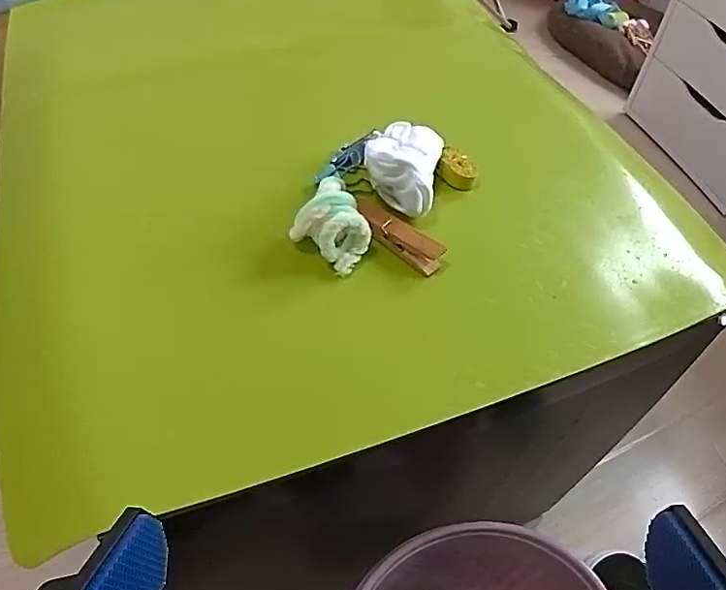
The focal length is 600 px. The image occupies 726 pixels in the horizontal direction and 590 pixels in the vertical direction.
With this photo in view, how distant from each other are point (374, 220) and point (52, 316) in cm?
17.7

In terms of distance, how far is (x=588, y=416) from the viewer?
0.36 meters

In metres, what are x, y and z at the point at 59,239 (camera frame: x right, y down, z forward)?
(-0.172, -0.034, 0.307)

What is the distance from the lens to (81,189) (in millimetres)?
334

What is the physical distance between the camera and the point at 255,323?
0.28 metres

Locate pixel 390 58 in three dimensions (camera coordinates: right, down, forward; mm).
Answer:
(20, -197, 469)

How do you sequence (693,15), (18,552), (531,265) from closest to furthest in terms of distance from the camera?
(18,552) < (531,265) < (693,15)

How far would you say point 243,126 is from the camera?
15.18 inches

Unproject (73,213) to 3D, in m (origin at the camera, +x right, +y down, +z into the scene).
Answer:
(-0.171, -0.051, 0.321)

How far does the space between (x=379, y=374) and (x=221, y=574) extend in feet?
0.52

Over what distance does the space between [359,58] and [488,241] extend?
219 mm

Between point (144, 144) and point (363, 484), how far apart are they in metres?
0.25

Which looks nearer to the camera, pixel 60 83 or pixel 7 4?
pixel 60 83

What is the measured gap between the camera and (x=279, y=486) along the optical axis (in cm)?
23.9

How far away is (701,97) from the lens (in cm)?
102.0

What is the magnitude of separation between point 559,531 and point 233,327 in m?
0.50

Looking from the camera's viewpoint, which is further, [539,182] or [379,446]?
[539,182]

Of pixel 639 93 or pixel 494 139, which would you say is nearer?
pixel 494 139

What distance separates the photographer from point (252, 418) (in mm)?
251

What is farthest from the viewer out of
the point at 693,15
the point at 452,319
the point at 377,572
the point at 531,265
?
the point at 693,15

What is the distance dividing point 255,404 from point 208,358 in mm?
33

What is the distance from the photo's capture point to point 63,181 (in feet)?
1.11

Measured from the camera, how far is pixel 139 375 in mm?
258
